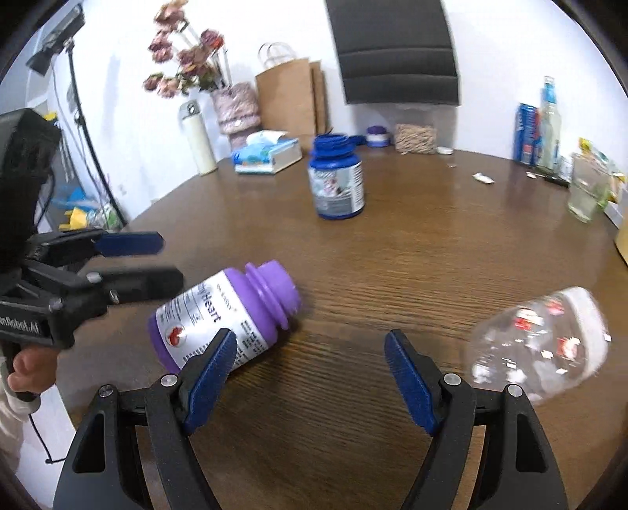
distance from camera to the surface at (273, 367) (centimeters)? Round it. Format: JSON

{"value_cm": 16}

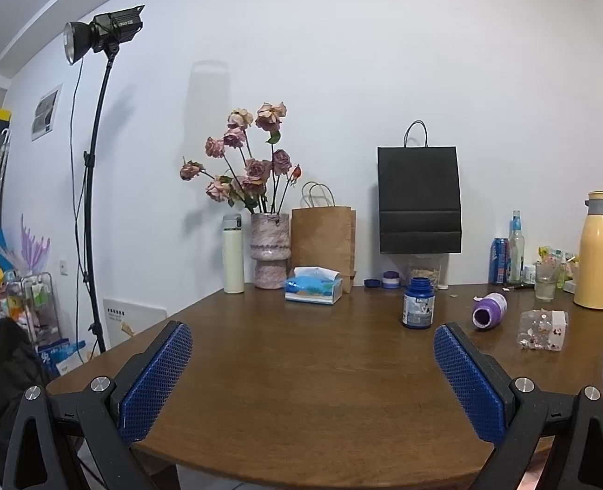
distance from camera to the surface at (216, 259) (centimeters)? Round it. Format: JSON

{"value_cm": 104}

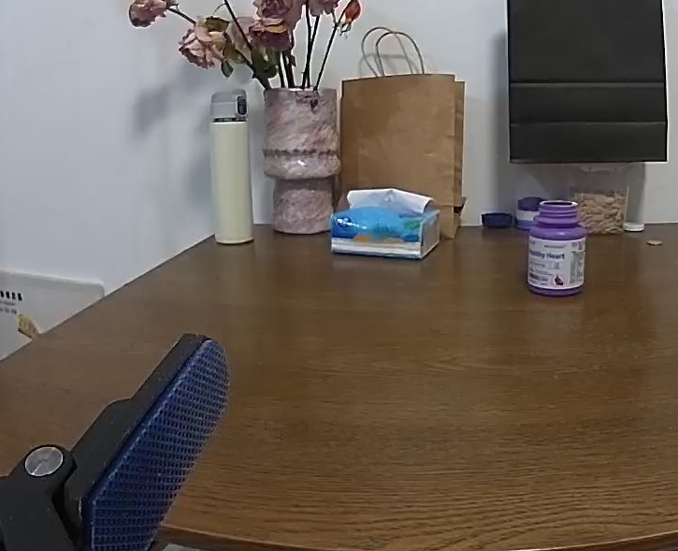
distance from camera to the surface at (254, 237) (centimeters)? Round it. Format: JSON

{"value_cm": 96}

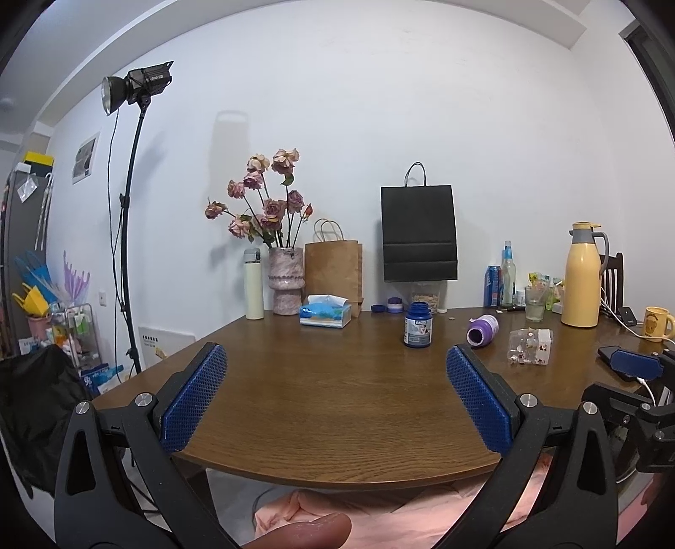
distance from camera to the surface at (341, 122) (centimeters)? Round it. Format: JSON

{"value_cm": 95}

